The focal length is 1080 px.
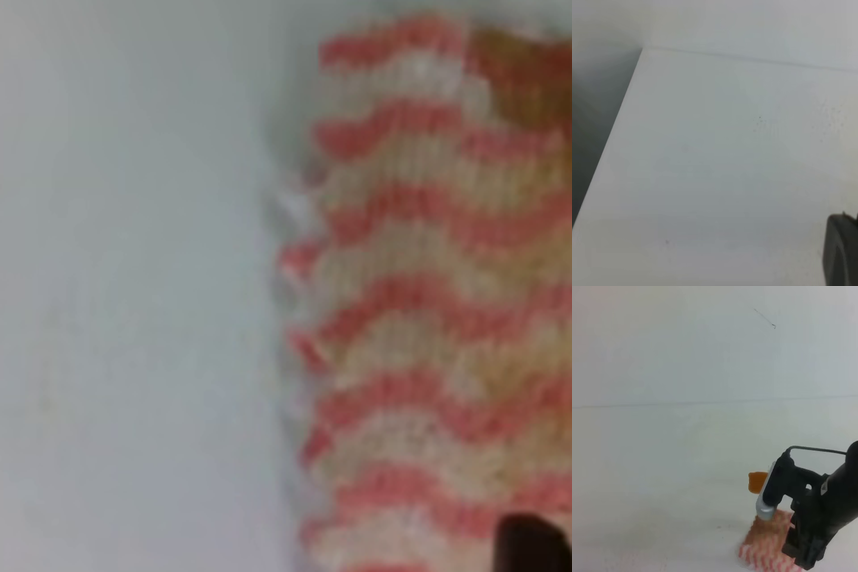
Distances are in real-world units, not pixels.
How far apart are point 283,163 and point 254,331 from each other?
2.5cm

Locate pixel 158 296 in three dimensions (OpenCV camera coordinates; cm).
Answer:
(-1.9, 0.1, 16.4)

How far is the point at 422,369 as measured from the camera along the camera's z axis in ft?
0.50

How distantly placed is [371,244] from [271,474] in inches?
1.52

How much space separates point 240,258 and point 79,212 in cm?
2.5

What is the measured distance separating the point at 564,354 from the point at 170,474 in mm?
61

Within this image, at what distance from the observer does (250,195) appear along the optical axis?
0.532ft

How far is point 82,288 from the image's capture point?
0.16 meters

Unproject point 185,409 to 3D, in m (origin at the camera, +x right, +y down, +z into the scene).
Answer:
(-0.015, 0.019, 0.164)

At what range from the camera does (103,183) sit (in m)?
0.16

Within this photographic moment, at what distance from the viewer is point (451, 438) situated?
15.2 cm

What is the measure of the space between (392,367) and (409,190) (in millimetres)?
25

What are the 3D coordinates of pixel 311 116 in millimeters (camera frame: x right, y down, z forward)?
(4, -25, 160)

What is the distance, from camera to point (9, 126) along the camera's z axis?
0.536 feet

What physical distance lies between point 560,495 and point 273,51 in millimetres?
76

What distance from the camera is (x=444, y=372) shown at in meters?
0.15

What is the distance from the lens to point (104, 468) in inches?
6.53

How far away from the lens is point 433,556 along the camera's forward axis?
154mm
